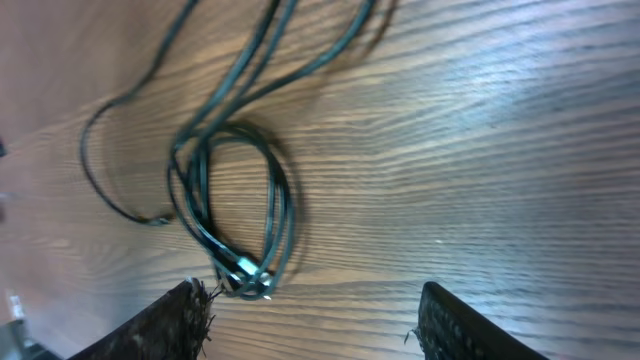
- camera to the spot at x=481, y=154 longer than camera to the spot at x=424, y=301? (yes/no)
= Yes
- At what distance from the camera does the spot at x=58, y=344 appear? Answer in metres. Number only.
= 0.620
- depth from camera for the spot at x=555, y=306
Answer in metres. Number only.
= 0.148
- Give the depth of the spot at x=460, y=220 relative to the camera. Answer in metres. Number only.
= 0.163
